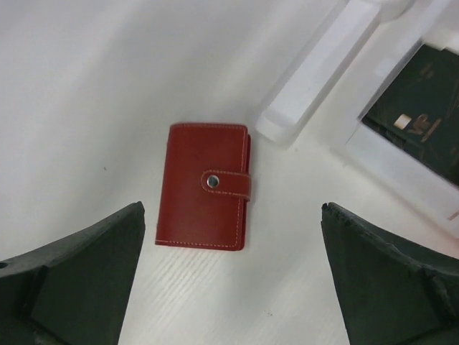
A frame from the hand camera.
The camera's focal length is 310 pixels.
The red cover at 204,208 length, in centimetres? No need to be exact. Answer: 10 centimetres.
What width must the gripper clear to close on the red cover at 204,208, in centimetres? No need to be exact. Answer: 7 centimetres
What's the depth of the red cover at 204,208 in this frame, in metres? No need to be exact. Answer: It's 0.25 metres away.
